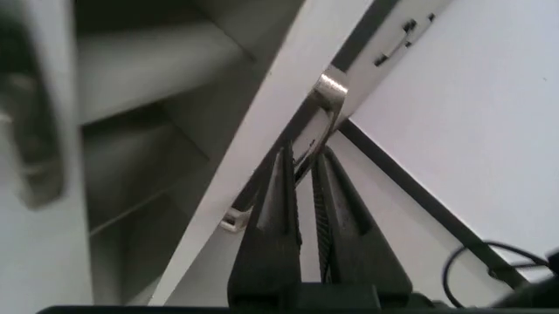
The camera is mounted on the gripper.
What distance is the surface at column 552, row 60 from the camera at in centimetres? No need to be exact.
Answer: 60 centimetres.
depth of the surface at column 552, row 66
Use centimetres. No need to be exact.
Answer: 60 centimetres.
